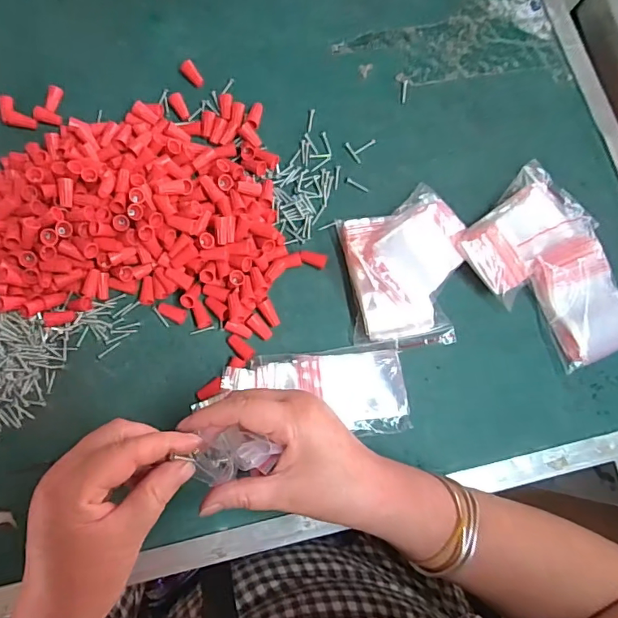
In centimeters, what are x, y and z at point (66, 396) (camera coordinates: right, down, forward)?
(-19.1, 6.9, 34.1)

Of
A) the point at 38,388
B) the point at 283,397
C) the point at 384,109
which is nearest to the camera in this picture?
the point at 283,397

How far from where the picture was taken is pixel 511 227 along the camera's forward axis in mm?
395

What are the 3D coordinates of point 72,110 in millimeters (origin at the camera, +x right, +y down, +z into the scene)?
(-212, -175, 401)

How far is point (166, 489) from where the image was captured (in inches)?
9.79

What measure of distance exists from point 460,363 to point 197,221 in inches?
9.36

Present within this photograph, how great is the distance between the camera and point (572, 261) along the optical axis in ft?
1.292

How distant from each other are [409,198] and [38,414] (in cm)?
34.8

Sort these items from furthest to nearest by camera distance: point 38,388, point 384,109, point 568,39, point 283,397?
point 568,39 > point 384,109 > point 38,388 > point 283,397

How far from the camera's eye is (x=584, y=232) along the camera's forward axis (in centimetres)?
41.4

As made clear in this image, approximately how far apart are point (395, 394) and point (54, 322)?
27.0 cm

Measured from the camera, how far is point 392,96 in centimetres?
44.4

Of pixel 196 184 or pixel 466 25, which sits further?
pixel 466 25

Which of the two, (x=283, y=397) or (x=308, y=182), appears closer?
(x=283, y=397)

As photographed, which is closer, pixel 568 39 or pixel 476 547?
pixel 476 547

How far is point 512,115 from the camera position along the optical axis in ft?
1.483

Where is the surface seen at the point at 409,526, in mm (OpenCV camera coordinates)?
(61, 140, 301)

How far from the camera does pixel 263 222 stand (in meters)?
0.386

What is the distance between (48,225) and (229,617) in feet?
1.021

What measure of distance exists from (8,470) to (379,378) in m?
0.293

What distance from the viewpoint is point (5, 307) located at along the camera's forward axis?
0.319 meters

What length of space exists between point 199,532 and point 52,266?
23.2 cm

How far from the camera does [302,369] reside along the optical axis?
0.363 metres
